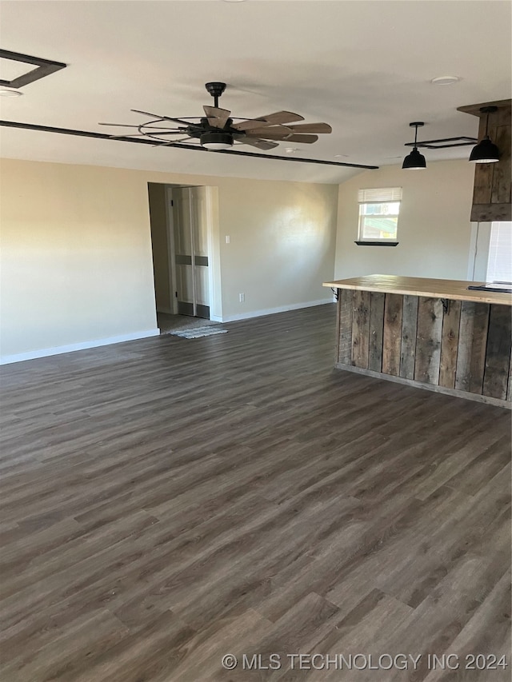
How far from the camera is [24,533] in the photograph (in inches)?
96.7

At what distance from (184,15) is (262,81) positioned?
1.07 m

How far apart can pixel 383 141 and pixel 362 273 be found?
3617 millimetres

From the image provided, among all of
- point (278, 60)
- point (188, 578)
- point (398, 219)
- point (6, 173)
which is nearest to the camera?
point (188, 578)

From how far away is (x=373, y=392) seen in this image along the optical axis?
4.43 meters

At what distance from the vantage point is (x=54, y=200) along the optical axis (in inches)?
215

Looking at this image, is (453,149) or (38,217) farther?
(453,149)

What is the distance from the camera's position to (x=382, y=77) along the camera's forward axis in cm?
310

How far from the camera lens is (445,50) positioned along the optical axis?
2602 millimetres

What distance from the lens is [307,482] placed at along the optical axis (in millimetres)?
2906

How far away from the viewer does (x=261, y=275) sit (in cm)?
800

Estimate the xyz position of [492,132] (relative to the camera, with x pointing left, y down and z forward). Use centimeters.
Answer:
(-198, -175, 402)

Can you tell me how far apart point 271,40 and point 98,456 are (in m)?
2.73

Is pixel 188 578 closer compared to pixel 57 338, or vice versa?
pixel 188 578

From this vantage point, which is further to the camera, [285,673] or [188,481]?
[188,481]

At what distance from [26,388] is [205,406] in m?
1.84

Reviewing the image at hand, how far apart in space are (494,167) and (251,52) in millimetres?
2559

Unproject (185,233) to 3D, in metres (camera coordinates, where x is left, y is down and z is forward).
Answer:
(1.16, -1.75, 7.83)

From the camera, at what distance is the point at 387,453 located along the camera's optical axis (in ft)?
10.7

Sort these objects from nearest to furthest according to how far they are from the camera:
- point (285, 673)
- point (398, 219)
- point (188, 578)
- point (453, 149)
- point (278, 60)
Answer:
point (285, 673)
point (188, 578)
point (278, 60)
point (453, 149)
point (398, 219)

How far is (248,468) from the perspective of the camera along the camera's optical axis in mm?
3082

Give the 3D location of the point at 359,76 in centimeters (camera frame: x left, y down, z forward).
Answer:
(-66, -169, 306)

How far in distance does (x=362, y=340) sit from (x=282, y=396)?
116cm
